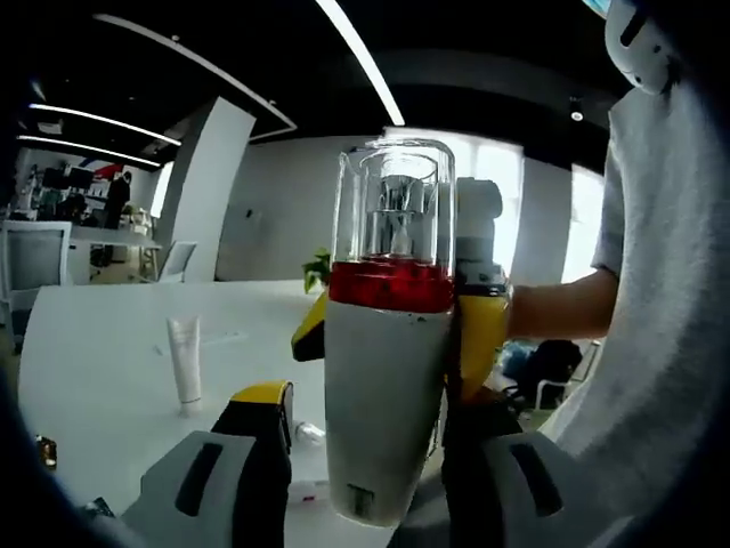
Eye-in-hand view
depth at the spot at pixel (546, 194): 7 ft
sensor-to-spot at pixel (311, 150) distance: 10 ft
nearer the camera, the white bottle at (383, 400) or the spot at pixel (404, 117): the white bottle at (383, 400)
the spot at pixel (167, 259) z-depth: 4 ft
camera-to-spot at pixel (505, 238) distance: 7 ft
Euclidean distance the spot at pixel (167, 259) to the white bottle at (383, 400): 6 ft
Euclidean distance the spot at pixel (404, 117) to the white tube at (183, 360): 10 ft
